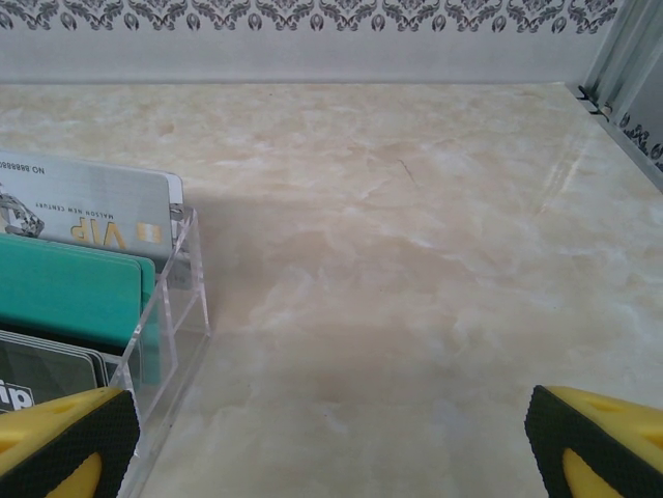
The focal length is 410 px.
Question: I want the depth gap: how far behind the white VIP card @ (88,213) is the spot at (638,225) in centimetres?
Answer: 8.7 centimeters.

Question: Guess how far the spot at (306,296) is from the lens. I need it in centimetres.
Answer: 22.2 centimeters.

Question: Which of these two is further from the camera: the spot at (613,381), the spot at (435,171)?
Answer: The spot at (435,171).

